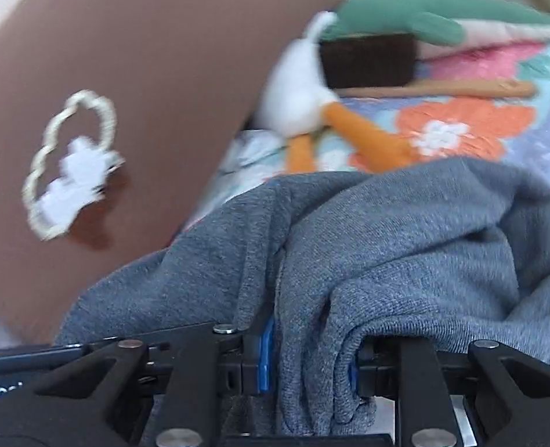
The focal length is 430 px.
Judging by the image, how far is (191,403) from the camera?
6.6 centimetres

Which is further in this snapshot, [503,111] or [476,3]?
[476,3]

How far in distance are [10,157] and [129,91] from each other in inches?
5.84

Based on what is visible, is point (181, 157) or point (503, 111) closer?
point (503, 111)

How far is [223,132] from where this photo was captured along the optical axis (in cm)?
50.8

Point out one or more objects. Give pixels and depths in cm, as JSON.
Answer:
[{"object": "brown pillow", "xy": [147, 69], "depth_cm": 44.0}]

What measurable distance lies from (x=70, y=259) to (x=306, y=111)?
315 millimetres

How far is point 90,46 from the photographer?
41.6 centimetres

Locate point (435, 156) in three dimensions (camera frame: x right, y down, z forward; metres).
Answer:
(0.149, -0.062, 0.381)

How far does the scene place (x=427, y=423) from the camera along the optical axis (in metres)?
0.058

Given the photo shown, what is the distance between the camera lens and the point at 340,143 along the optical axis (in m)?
0.478

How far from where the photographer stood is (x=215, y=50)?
47.9 centimetres

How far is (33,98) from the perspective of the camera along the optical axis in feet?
1.312

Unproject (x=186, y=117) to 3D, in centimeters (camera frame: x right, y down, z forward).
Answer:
(-10.0, -11.8, 47.1)

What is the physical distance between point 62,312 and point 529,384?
1.483 feet

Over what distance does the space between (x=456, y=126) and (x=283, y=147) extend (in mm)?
218

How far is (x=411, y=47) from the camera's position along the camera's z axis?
0.463 meters

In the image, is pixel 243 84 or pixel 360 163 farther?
pixel 243 84
